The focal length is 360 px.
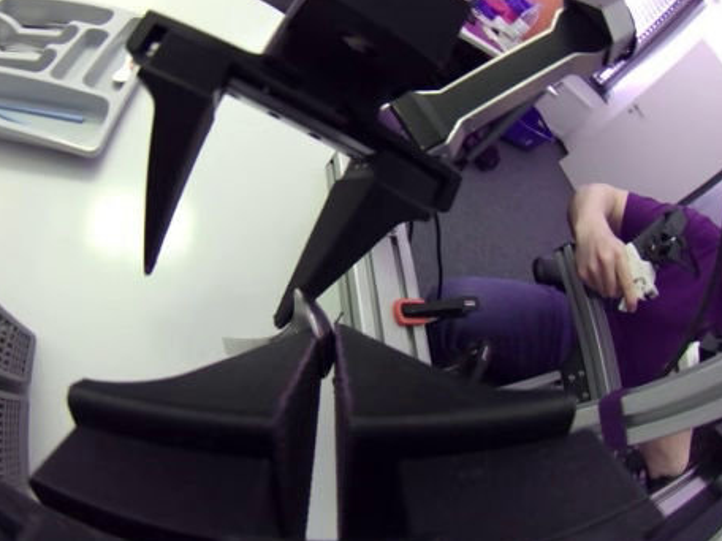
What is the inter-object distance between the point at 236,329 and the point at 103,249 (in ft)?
0.517

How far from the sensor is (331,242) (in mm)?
142

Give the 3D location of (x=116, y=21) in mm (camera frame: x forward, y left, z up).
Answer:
(334, 351, 357)

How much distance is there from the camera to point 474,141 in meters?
2.054

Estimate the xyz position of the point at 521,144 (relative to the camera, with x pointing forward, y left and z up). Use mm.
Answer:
(2567, -1317, 982)

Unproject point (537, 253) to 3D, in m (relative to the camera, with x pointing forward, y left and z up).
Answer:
(2.103, -1.132, 0.086)

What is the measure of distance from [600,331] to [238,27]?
2.810 ft

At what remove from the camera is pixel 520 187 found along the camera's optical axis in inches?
92.21

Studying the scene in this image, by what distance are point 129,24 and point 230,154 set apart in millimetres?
290

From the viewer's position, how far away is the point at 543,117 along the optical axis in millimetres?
2951

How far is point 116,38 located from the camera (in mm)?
335

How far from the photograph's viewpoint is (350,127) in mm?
135

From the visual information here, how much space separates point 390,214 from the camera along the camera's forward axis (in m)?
0.143

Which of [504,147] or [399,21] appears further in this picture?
[504,147]

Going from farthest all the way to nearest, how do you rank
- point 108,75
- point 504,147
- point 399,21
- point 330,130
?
1. point 504,147
2. point 108,75
3. point 330,130
4. point 399,21

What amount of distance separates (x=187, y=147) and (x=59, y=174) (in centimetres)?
31.9

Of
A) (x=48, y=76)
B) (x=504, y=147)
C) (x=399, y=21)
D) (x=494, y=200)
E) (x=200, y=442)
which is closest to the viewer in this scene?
(x=200, y=442)

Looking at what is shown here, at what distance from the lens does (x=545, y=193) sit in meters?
2.550

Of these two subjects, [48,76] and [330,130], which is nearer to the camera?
[330,130]

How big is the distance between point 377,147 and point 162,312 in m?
0.263

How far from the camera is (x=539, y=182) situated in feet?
8.485

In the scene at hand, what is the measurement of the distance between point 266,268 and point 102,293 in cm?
17.5

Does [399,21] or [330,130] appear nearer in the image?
[399,21]
